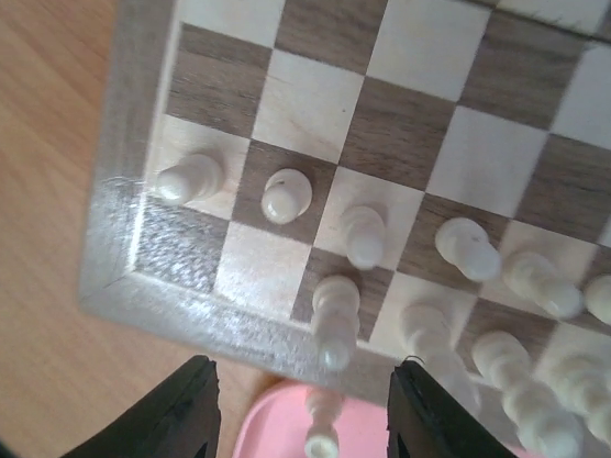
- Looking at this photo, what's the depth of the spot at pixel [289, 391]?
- 18.9 cm
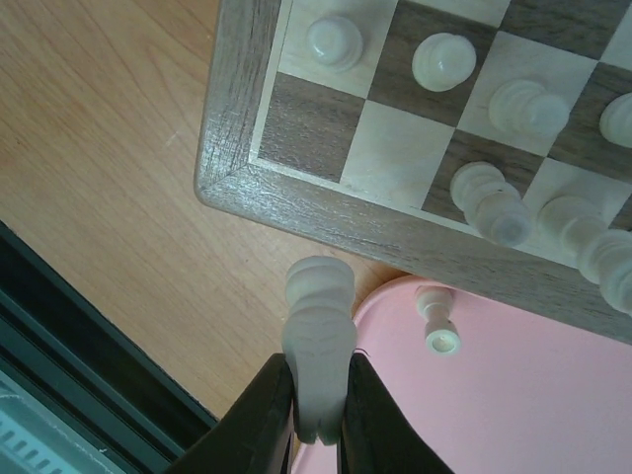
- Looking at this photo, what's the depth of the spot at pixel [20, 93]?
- 16.8 cm
